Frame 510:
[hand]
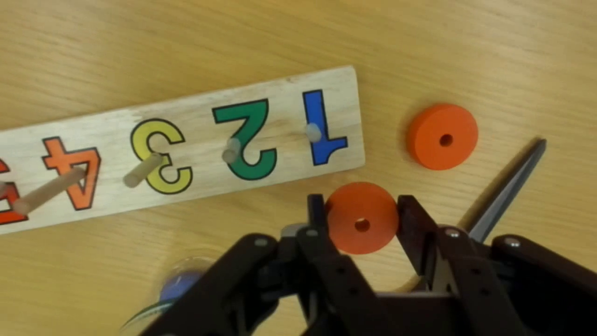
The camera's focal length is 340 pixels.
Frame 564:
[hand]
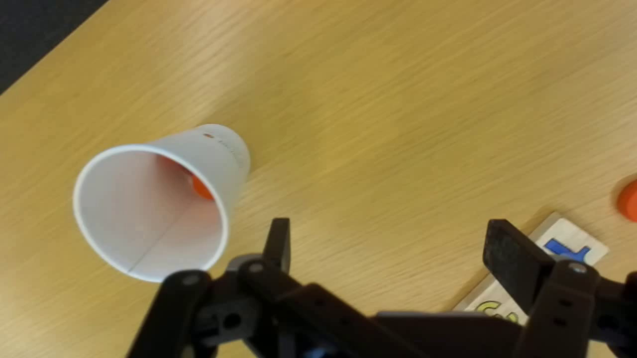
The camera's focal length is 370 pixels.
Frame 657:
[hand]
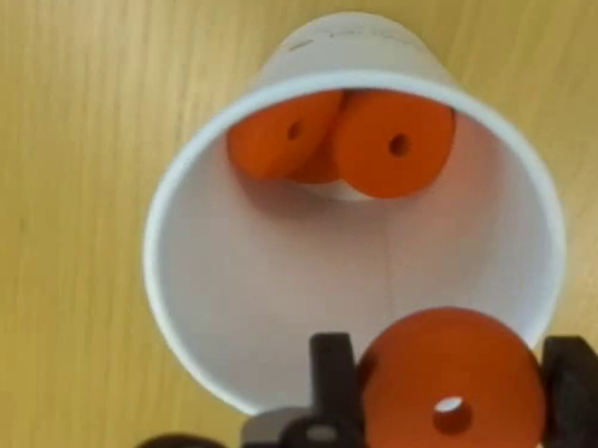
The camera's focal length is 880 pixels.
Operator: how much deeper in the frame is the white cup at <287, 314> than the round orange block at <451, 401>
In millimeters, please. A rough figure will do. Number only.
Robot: 65
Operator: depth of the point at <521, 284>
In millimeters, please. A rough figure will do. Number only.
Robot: 196
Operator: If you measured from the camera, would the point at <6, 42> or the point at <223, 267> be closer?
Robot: point at <223, 267>
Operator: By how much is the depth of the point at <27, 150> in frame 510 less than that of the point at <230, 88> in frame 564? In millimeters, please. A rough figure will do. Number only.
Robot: 110
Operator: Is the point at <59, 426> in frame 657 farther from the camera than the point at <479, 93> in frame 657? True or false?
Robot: True.
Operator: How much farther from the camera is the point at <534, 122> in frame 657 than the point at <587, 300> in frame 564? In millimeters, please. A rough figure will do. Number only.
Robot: 190
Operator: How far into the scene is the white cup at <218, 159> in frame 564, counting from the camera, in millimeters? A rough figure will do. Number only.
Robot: 223
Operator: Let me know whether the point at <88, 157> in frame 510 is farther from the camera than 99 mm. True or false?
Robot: True.
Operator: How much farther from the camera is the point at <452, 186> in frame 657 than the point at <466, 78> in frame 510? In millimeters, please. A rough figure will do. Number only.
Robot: 79
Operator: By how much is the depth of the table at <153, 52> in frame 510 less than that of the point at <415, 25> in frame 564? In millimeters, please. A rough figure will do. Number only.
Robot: 86
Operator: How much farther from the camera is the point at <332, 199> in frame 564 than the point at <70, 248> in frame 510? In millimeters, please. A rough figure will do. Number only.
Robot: 105
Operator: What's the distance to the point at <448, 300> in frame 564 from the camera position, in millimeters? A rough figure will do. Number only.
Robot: 346
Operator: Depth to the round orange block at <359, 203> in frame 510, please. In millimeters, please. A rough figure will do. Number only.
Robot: 154
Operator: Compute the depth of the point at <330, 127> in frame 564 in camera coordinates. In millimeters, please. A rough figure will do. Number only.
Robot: 290
